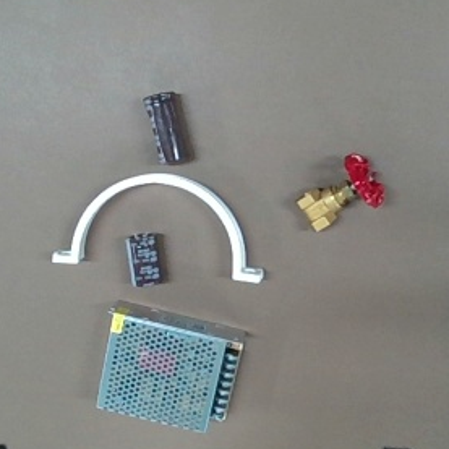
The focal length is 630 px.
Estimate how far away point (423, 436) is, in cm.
62.6
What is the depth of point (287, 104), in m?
0.573
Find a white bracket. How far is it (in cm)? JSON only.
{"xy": [72, 255], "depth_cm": 58.9}
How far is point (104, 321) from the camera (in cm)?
62.6
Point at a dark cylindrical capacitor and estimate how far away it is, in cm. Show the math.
Position in the image: (166, 104)
Edges: (160, 94), (177, 162)
Apparent size = √((177 − 160)² + (162 − 94)²) = 70 px
Real size ≈ 6.1 cm
Distance from the camera = focal length × real size ÷ apparent size = 630 × 6.1 ÷ 70 = 54.9 cm
